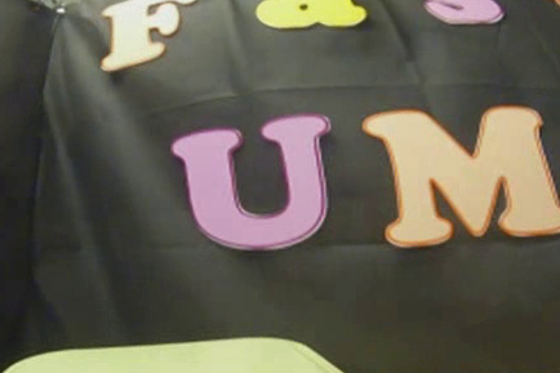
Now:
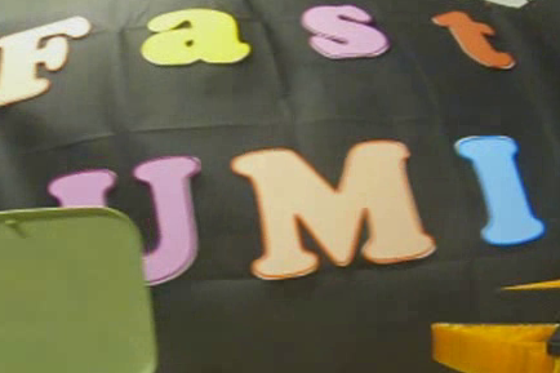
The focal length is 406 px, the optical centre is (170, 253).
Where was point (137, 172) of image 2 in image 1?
[264, 131]
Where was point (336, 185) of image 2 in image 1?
[471, 150]
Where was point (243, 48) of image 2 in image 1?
[359, 12]
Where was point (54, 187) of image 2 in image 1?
[177, 147]
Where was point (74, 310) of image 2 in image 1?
moved
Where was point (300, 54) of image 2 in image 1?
[418, 19]
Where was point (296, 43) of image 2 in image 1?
[411, 8]
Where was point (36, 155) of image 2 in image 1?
[157, 116]
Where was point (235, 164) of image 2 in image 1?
[366, 125]
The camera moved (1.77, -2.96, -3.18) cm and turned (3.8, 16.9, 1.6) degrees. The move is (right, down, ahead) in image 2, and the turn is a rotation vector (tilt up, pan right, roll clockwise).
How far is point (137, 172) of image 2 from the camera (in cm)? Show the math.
Match in image 1: (264, 131)
Lens distortion: too large to triangulate
Depth by eye: about 78.5 cm
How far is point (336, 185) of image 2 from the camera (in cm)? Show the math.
Match in image 1: (471, 150)
Lens distortion: too large to triangulate
Depth by eye: about 70.5 cm
